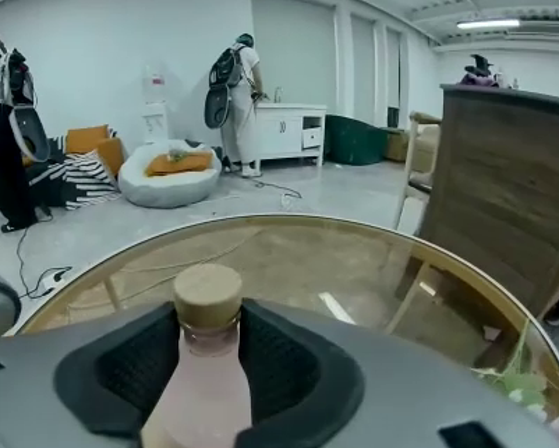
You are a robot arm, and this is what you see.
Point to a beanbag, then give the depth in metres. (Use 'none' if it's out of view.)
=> column 166, row 172, 1.46 meters
